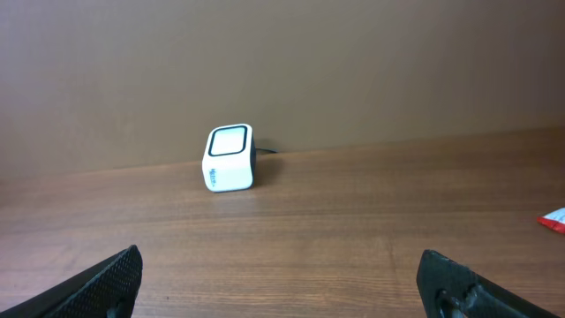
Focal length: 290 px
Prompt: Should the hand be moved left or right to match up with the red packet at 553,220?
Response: Right

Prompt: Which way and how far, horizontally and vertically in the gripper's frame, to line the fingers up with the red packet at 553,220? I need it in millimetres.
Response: Right by 311 millimetres, down by 128 millimetres

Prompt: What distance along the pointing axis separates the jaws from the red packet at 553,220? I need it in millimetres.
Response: 196 millimetres

